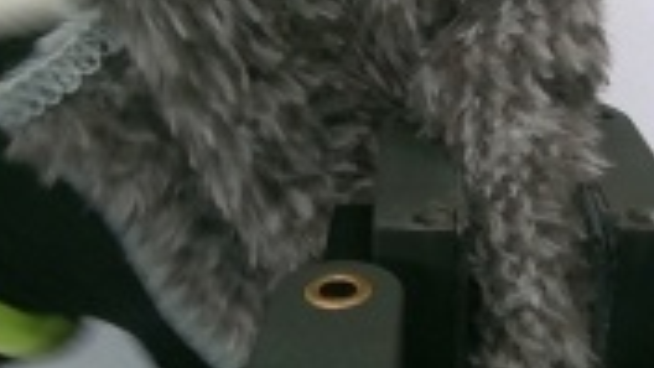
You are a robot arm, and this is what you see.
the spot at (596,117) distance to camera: 9.1 centimetres.
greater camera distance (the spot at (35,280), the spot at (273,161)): The spot at (35,280).
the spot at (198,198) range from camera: 11.3 centimetres.
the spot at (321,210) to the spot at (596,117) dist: 3.6 centimetres.
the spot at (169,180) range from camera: 11.4 centimetres.
